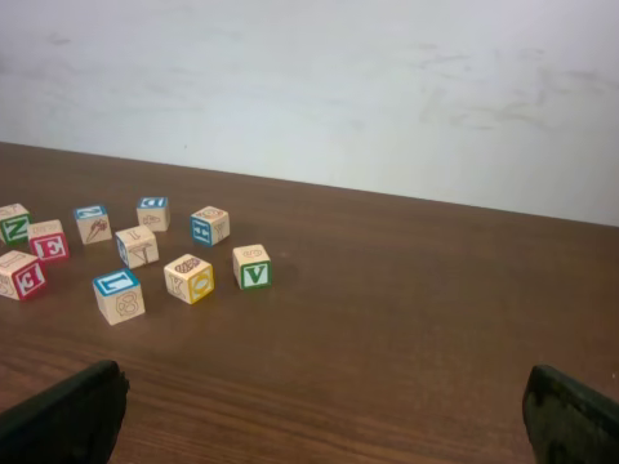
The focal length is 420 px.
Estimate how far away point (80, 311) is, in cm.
35.9
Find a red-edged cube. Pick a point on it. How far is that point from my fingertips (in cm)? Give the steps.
Where the fingertips would meet: pixel (321, 384), depth ≈ 9.5 cm
Red-edged cube: pixel (47, 236), depth ≈ 41.2 cm
Forward = object depth - fingertip depth = 41.2 - 9.5 = 31.7 cm
Right of the fingertips ≈ -27.3 cm
Down from the fingertips ≈ -2.9 cm
Total distance = sqrt(forward^2 + right^2 + down^2) = sqrt(31.7^2 + (-27.3)^2 + (-2.9)^2) = 41.9 cm
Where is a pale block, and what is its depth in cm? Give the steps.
Pixel: (190, 272)
Edge pixels: (168, 290), (210, 266)
Apparent size = sqrt((210 - 168)^2 + (290 - 266)^2) = 48 px
Actual size ≈ 4.6 cm
Depth = focal length * actual size / apparent size = 420 * 4.6 / 48 = 40.2 cm
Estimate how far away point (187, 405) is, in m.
0.285
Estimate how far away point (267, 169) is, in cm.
65.3
